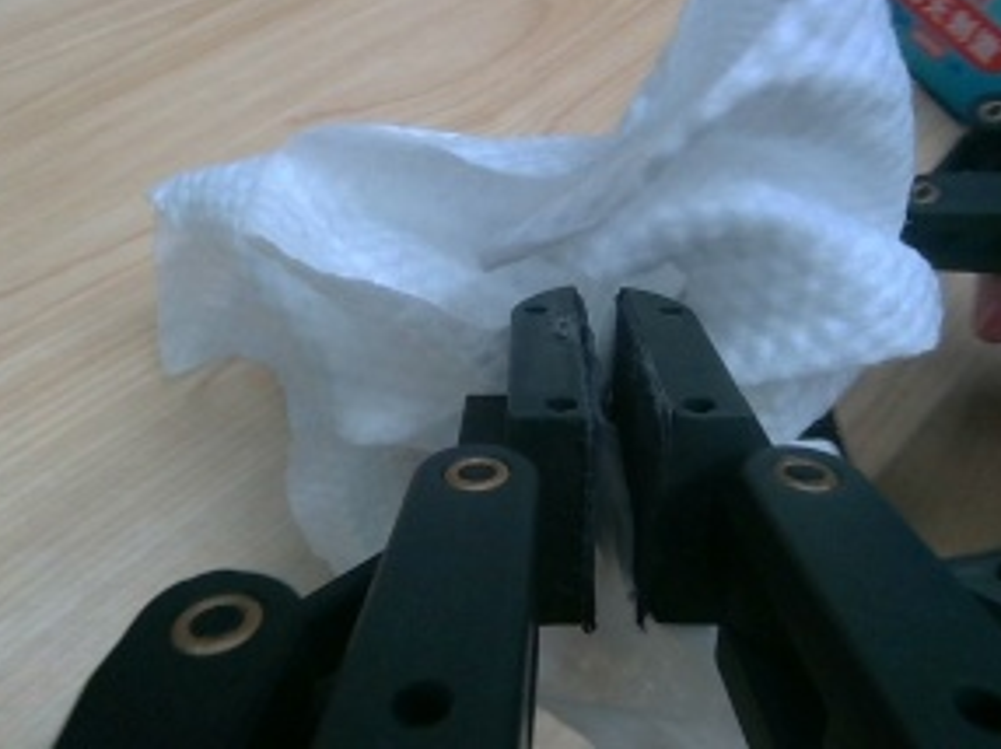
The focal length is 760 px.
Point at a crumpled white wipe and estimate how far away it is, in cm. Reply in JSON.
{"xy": [572, 208], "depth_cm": 11.2}
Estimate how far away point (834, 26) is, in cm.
10.1
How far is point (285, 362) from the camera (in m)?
0.14
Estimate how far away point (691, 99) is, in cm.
10.2
